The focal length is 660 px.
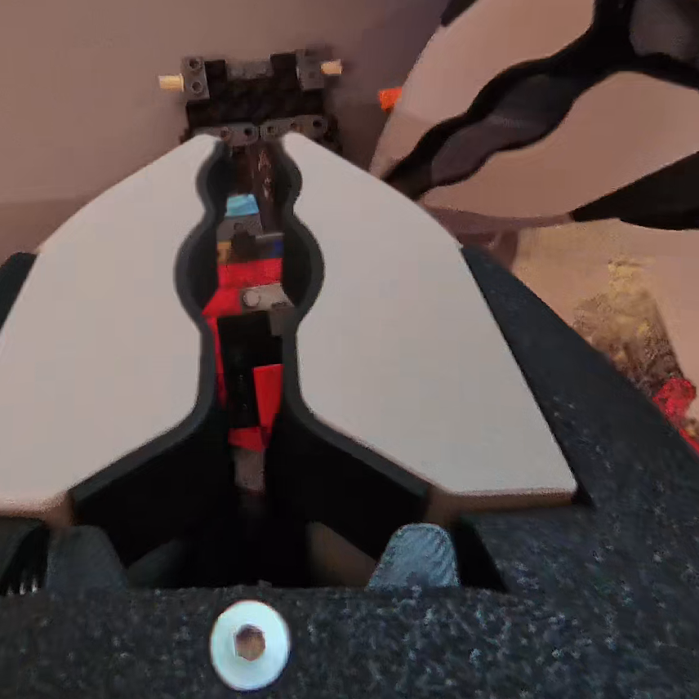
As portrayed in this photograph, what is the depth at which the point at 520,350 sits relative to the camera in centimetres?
8.5

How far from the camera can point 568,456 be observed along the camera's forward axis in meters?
0.076

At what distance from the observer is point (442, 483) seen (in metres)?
0.072

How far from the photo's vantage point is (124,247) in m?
0.092

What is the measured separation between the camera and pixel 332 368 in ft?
0.264

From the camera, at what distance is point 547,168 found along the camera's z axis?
179mm

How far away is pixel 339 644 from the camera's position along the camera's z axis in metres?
0.057

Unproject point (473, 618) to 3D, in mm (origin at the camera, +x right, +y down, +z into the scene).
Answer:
(9, 19, 60)

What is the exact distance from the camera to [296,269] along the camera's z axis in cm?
10.2

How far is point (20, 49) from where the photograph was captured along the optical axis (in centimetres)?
20.2
